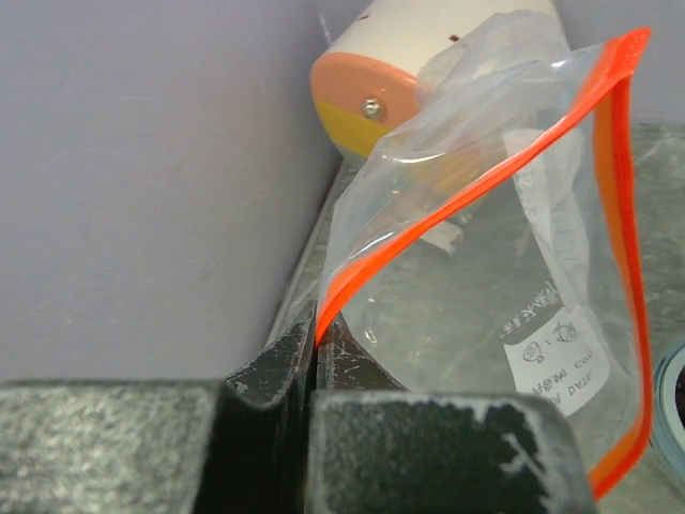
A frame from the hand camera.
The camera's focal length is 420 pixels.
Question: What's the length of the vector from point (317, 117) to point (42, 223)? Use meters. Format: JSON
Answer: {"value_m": 0.405}

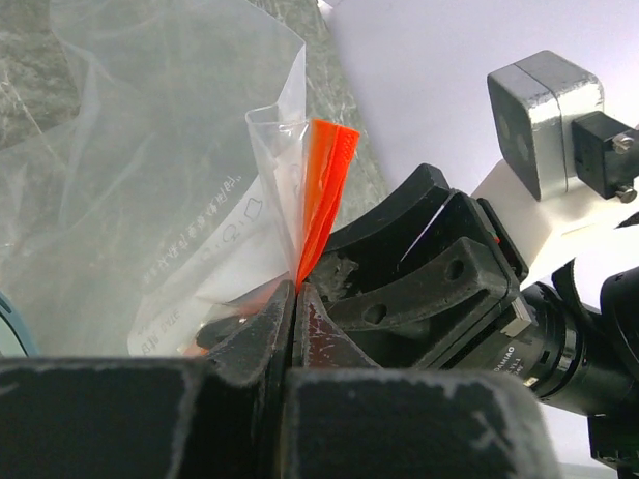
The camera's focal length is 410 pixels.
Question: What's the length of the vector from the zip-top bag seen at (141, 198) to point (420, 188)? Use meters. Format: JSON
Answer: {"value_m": 0.321}

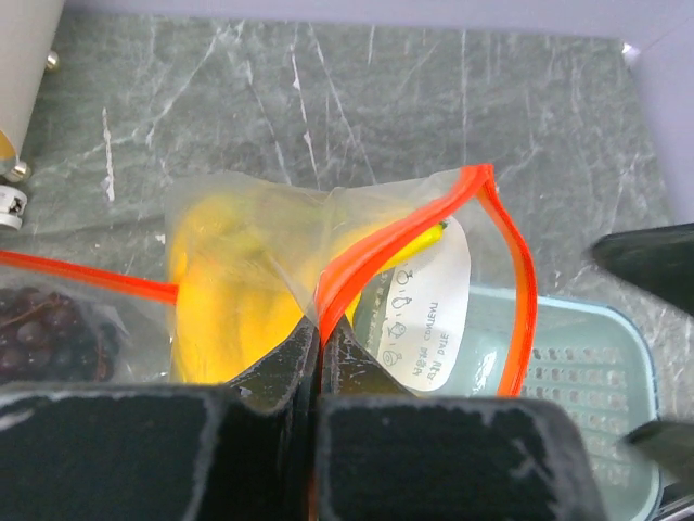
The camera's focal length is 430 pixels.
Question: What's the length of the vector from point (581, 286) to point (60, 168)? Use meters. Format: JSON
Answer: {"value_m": 0.672}

